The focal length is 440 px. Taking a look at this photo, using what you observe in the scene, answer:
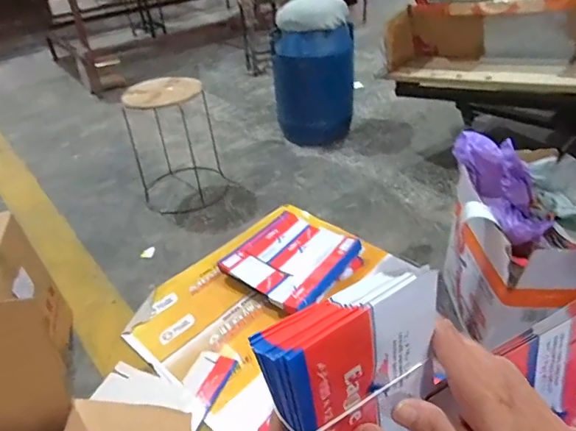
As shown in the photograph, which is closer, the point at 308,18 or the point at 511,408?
the point at 511,408

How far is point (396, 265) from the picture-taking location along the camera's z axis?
1398 millimetres

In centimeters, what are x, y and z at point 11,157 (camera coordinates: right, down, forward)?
(-143.4, -30.4, 228.4)

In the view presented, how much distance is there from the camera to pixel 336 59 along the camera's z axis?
6.257ft

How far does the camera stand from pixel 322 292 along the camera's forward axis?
1.293m

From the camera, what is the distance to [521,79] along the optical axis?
1.416 meters

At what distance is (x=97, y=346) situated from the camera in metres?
1.200

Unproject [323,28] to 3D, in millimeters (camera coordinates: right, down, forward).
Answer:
(148, -778, 1827)

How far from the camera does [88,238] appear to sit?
1.631 metres

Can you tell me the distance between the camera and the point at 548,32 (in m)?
1.346

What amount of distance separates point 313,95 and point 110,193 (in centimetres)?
96.3

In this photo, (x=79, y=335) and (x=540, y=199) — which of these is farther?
(x=79, y=335)

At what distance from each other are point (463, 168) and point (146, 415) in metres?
0.883

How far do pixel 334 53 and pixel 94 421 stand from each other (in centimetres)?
165.4

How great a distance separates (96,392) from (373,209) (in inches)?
41.99

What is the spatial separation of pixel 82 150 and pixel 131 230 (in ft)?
2.527

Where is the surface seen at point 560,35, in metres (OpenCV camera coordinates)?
(0.818, -0.540, 1.321)

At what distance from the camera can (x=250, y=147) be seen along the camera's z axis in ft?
6.952

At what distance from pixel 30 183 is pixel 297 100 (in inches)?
50.62

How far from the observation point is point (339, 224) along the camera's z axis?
5.091 ft

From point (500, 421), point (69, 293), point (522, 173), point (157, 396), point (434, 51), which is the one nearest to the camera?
point (500, 421)

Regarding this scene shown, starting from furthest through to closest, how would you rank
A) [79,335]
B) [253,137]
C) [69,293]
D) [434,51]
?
[253,137] > [434,51] > [69,293] > [79,335]

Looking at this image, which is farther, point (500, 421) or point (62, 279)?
point (62, 279)
